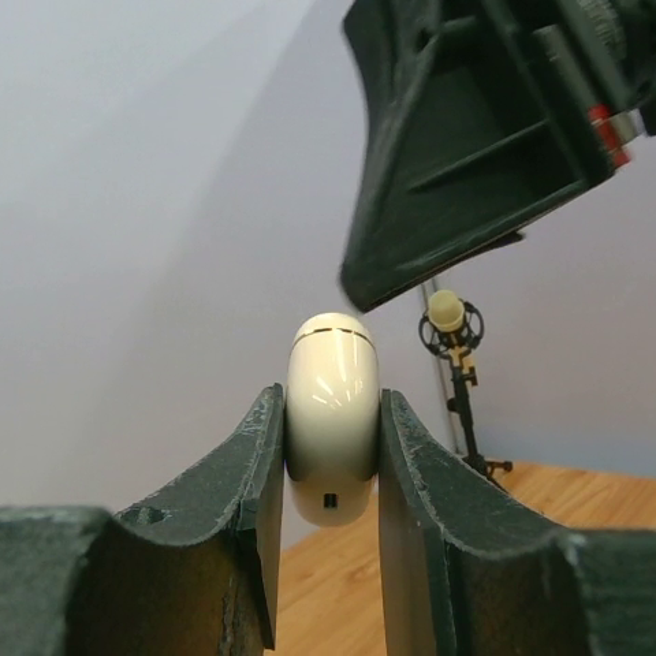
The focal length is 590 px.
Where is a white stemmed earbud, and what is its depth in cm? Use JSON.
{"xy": [332, 372], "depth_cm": 13.0}
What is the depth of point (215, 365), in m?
0.80
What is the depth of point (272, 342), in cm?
86.3
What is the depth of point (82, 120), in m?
0.70
